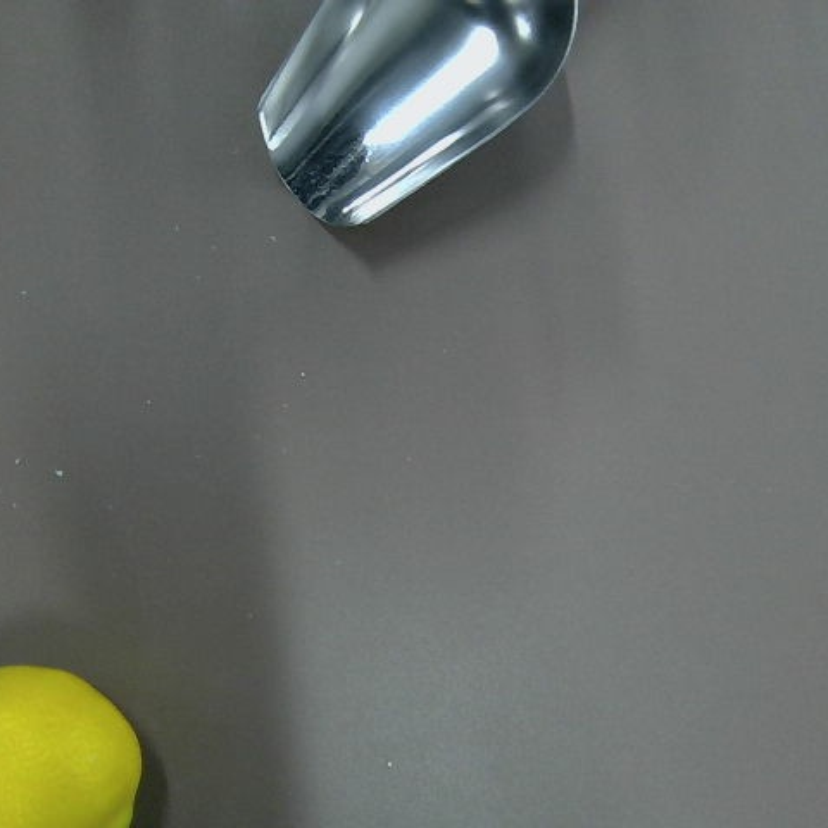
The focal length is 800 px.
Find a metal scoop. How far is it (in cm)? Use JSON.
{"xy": [411, 104], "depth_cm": 33.6}
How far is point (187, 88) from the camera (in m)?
0.356
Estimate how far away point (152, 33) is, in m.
0.356
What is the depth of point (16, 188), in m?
0.356
